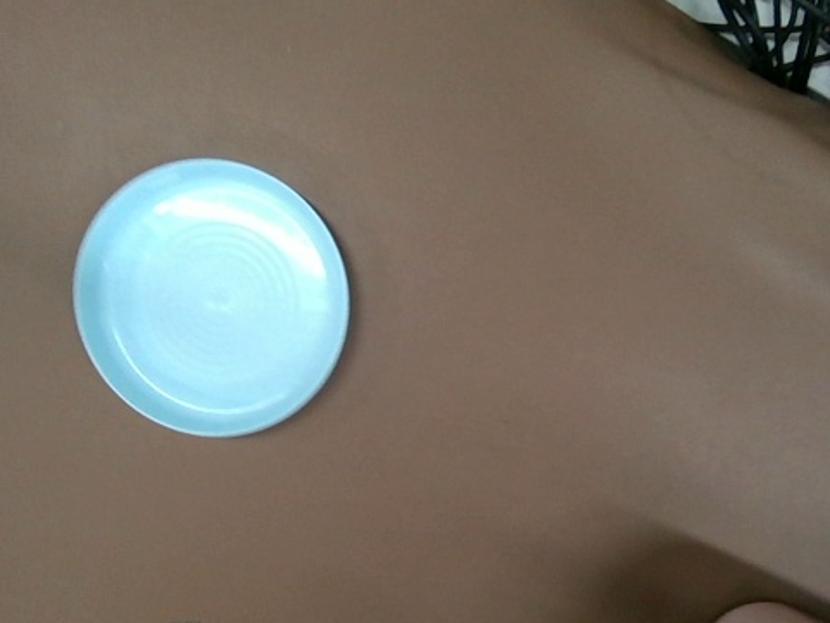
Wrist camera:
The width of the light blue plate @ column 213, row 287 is 18.5 cm.
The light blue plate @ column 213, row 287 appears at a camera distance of 46.3 cm.
